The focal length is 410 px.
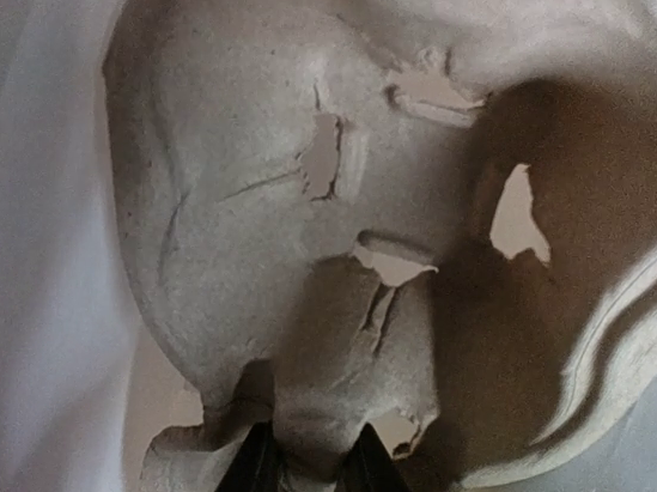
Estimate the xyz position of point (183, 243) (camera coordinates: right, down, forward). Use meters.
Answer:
(-0.029, 0.000, 0.079)

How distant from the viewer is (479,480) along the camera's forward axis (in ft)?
0.251

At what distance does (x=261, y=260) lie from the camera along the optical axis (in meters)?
0.085

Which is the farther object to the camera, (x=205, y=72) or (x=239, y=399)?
(x=239, y=399)

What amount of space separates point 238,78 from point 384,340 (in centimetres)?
6.1

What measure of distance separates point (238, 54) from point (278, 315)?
54 millimetres

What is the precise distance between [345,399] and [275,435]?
18mm

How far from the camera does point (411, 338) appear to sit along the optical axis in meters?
0.088

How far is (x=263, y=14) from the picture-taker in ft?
0.202

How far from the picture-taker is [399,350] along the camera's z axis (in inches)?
3.42

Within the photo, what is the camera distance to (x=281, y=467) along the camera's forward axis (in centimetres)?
8.4

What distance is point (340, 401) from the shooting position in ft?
0.266

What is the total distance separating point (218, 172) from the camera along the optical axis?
0.249ft

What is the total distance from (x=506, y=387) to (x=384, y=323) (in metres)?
0.031

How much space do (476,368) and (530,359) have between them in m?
0.013

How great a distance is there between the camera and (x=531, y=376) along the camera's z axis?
75mm

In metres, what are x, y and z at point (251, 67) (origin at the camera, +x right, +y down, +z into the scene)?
(-0.014, -0.032, 0.067)

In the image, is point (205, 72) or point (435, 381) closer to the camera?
point (205, 72)

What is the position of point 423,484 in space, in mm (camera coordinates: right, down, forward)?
(22, 54, 81)

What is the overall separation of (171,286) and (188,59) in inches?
1.80
